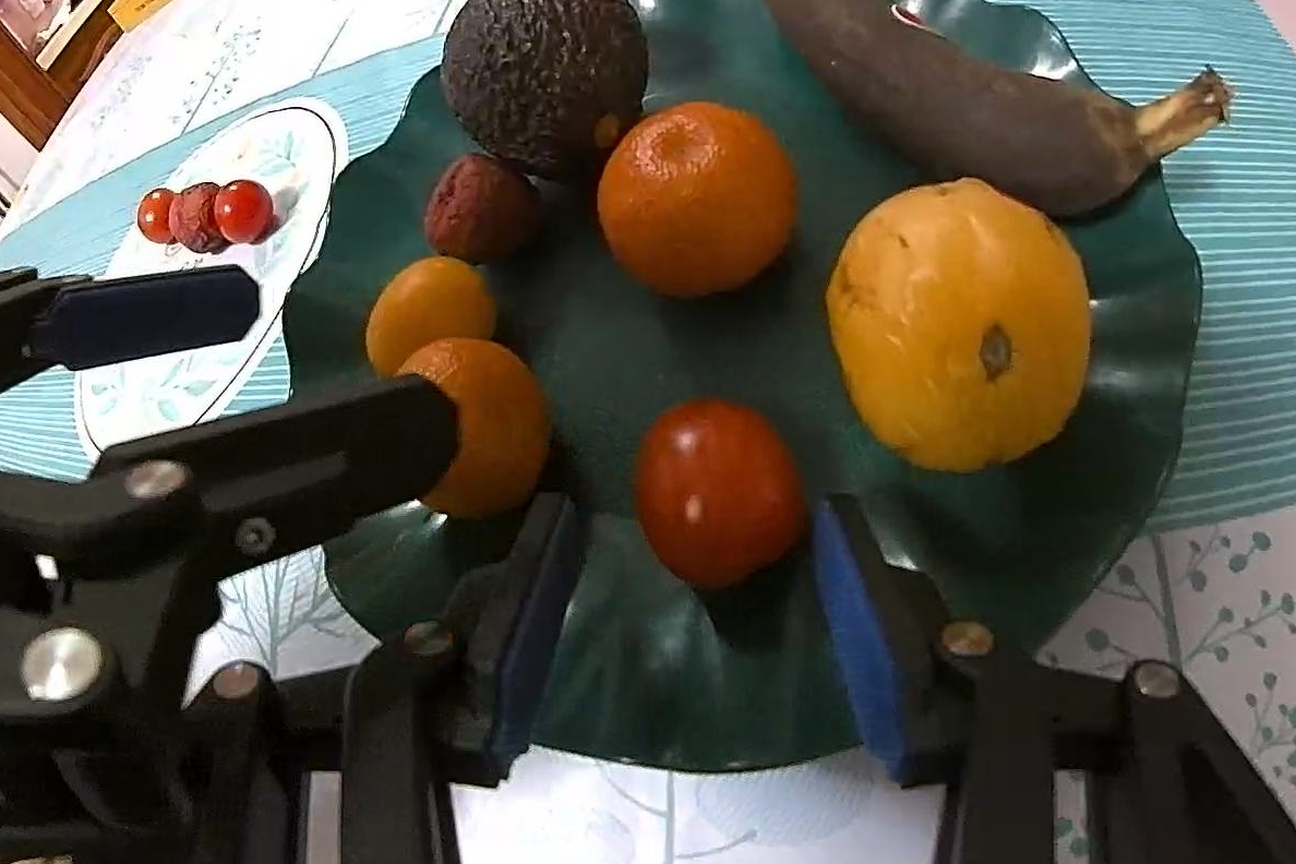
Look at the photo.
Q1. Before the grasp: does the small red tomato fit within a 1 centimetre grip aperture? (Y/N)
A1. N

Q2. distance the small red tomato located at (720, 490) and the wavy dark green plate located at (1141, 350)
A2. About 9.4 centimetres

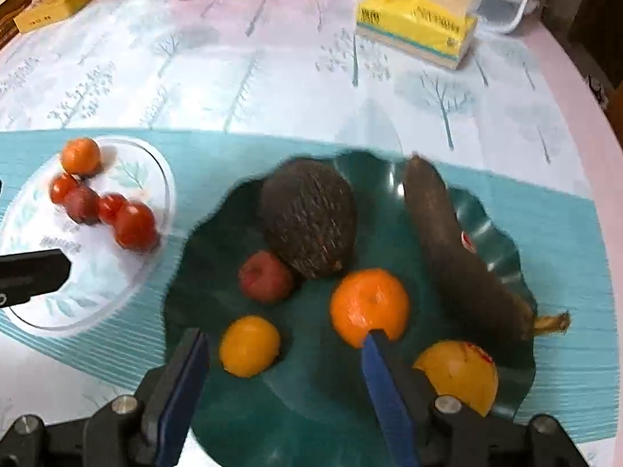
Q3. Before the grasp: does the avocado fit within a 2.8 centimetres grip aperture? (Y/N)
A3. N

Q4. distance the desk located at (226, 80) and the avocado located at (310, 217)
A4. About 23.4 centimetres

